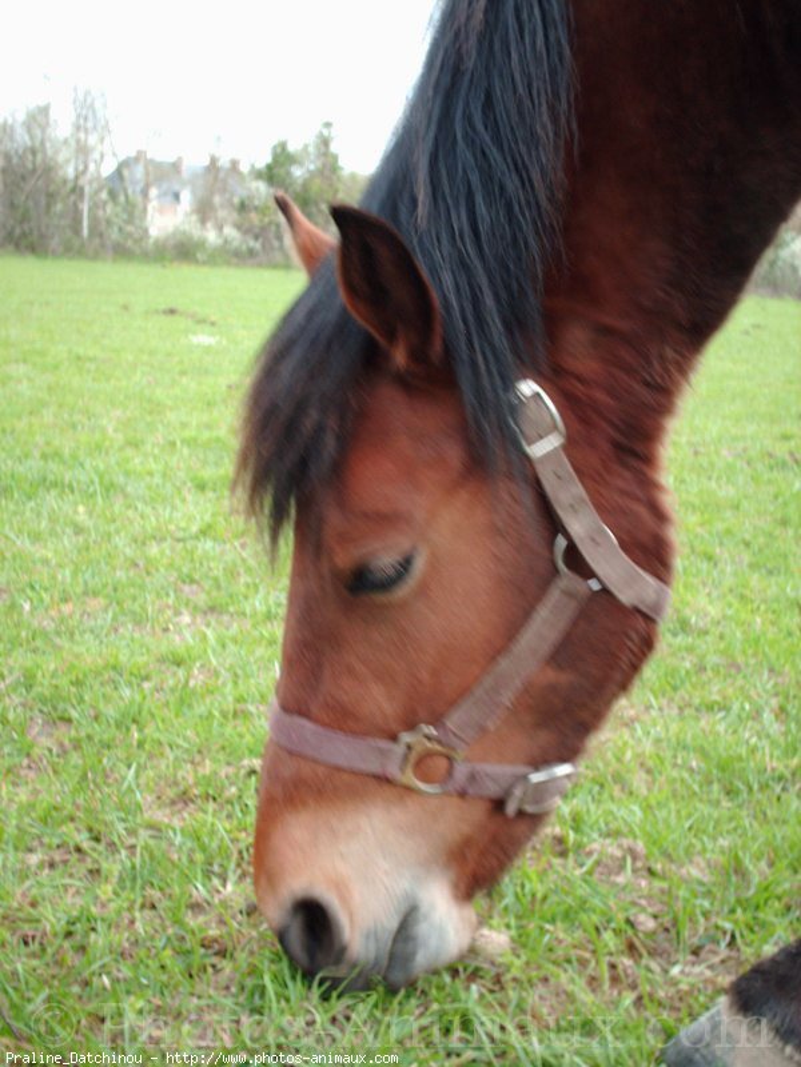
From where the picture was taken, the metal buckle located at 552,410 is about 89.7 cm away.
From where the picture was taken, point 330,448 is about 90.0 cm away.
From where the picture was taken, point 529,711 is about 94.8 cm away.
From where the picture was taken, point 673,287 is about 93.8 cm away.
